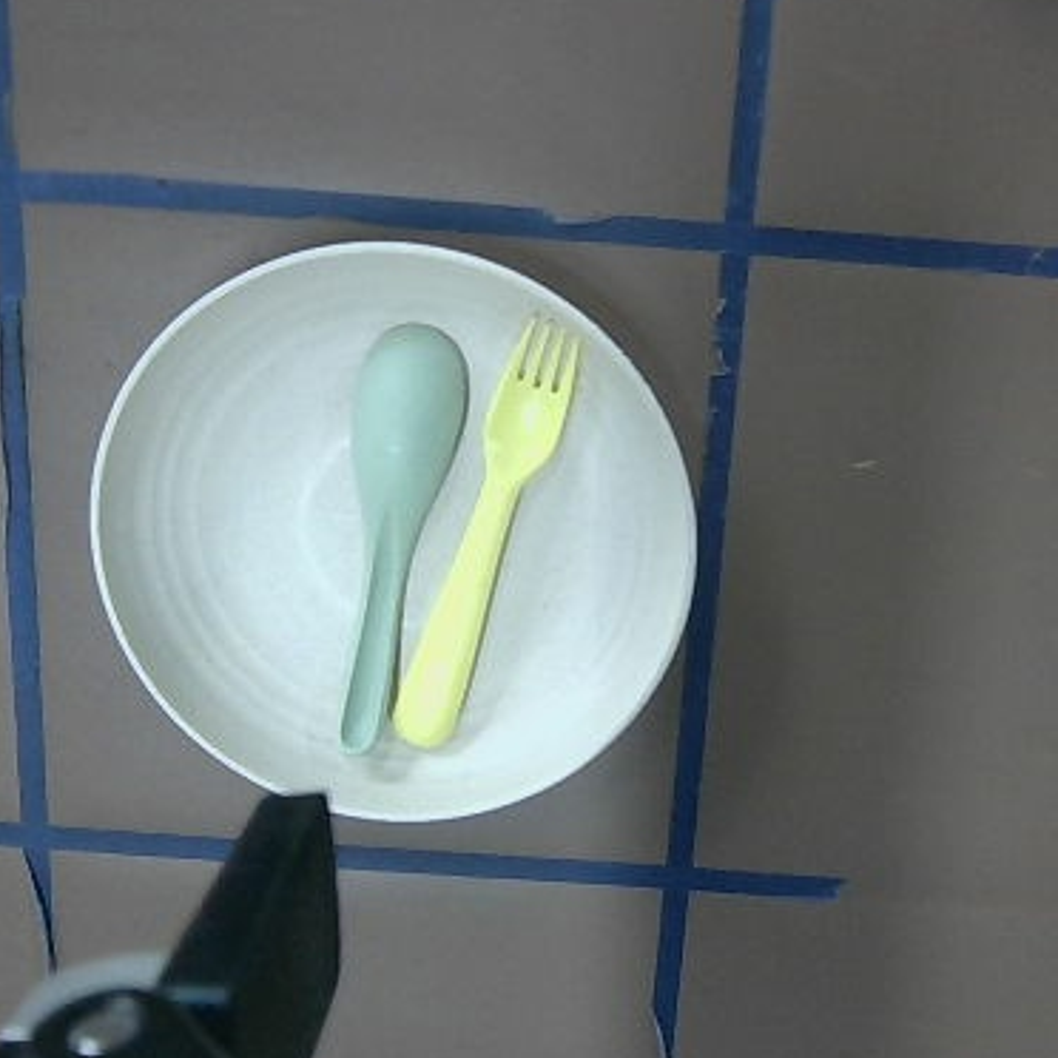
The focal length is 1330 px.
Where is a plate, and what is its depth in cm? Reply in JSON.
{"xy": [228, 538], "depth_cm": 46.3}
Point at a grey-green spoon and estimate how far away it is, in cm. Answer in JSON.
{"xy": [413, 376], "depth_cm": 43.9}
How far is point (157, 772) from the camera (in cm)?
49.1
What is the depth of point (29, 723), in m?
0.484
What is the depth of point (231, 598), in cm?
46.7
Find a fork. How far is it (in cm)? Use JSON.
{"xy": [527, 416], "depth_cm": 44.4}
